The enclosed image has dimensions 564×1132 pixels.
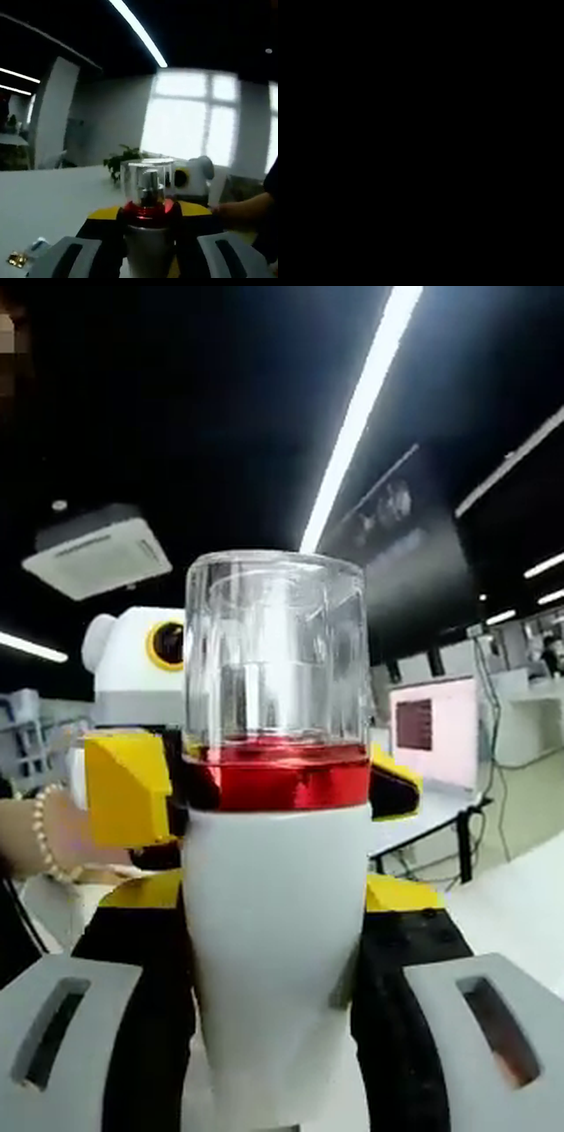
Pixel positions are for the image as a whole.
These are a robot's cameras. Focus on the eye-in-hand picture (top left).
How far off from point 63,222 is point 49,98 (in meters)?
2.696

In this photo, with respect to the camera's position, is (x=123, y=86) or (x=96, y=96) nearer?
(x=123, y=86)

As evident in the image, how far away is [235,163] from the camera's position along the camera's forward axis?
1.991 meters

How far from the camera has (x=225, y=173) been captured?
205.7 centimetres

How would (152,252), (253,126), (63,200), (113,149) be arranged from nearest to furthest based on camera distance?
(152,252), (63,200), (253,126), (113,149)

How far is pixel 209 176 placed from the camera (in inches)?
7.20

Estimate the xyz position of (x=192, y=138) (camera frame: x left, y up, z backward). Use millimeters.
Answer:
(-953, 7, -2377)

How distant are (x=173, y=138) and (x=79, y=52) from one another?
8.696 ft

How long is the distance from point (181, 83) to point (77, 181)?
247.4 centimetres

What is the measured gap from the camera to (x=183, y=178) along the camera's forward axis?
0.561 ft

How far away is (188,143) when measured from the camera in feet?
7.874

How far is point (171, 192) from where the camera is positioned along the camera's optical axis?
0.582ft

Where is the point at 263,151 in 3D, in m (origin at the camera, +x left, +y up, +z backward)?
(-2.187, -0.213, -1.739)

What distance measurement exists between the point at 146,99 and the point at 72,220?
2627 mm

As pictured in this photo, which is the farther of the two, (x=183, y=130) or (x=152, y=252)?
(x=183, y=130)

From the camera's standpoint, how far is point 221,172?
2094 mm

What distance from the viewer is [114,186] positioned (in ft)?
3.592
